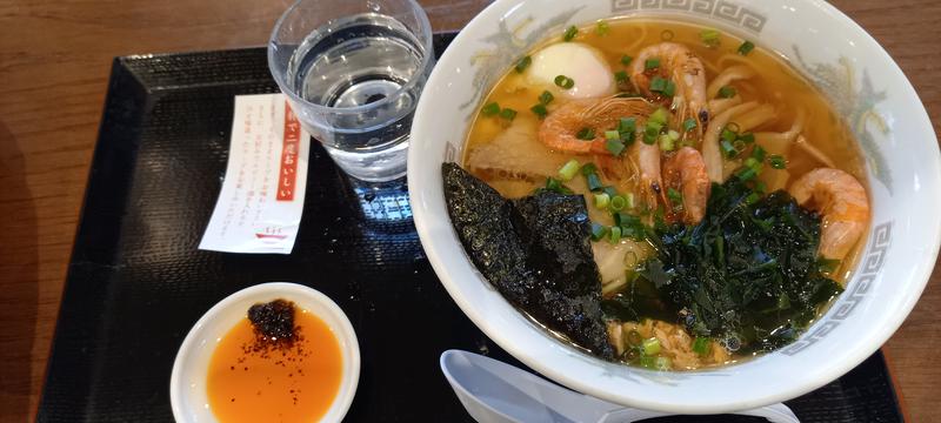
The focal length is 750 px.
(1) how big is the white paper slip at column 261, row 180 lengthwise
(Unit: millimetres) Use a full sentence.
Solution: A ruler laid along the white paper slip at column 261, row 180 would read about 78 mm.
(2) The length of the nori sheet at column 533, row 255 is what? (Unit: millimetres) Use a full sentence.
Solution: The overall length of the nori sheet at column 533, row 255 works out to 96 mm.
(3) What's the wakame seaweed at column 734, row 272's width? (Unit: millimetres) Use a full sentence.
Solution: The breadth of the wakame seaweed at column 734, row 272 is about 84 mm.
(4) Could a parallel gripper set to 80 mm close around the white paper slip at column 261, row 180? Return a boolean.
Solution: True
